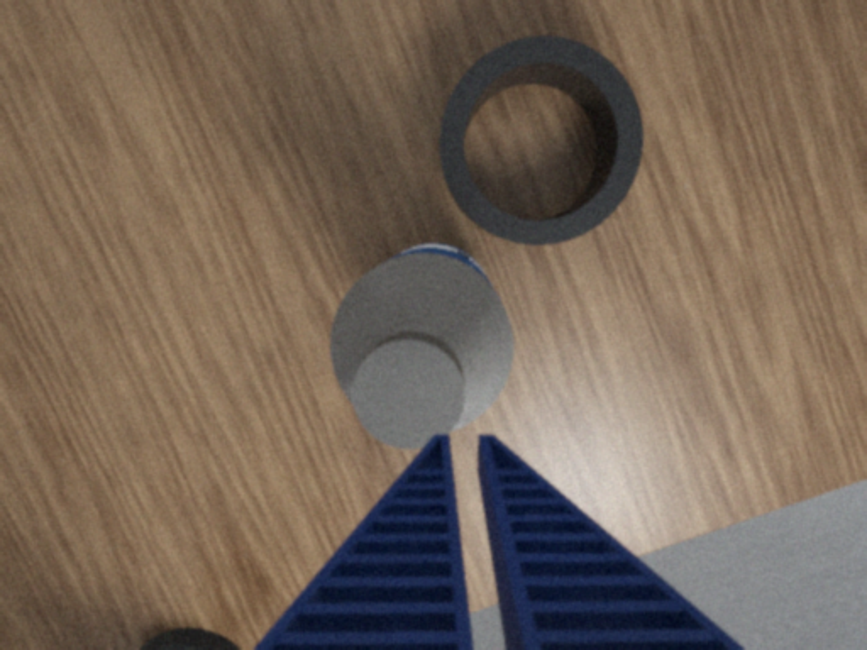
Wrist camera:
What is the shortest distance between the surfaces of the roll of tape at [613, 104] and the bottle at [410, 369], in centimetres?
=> About 1.6 cm.
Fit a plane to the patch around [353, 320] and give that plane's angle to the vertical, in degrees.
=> About 26°.
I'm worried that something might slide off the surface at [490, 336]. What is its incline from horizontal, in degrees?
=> About 64°.
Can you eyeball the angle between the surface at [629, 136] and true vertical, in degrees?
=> About 90°.
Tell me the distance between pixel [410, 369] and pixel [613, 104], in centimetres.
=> About 20.8 cm.
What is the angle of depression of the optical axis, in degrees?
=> About 81°.
